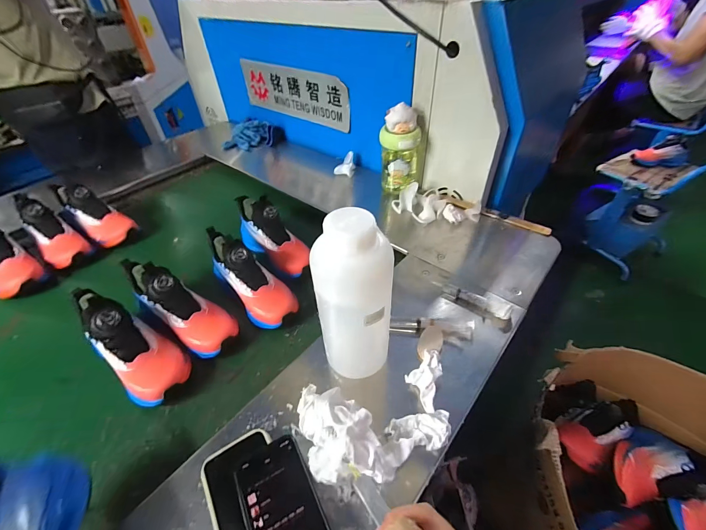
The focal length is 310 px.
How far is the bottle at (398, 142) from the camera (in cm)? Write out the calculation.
Endpoints: (398, 103), (398, 193)
Real size ≈ 21.3 cm
Size in pixels = 193 - 103 = 90 px
Distance from the camera = focal length · real size / size in pixels = 310 · 21.3 / 90 = 73.4 cm
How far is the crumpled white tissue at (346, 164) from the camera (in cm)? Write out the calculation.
Endpoints: (353, 152), (334, 174)
Real size ≈ 8.3 cm
Size in pixels = √((353 - 334)² + (174 - 152)²) = 29 px
Distance from the camera = focal length · real size / size in pixels = 310 · 8.3 / 29 = 88.7 cm
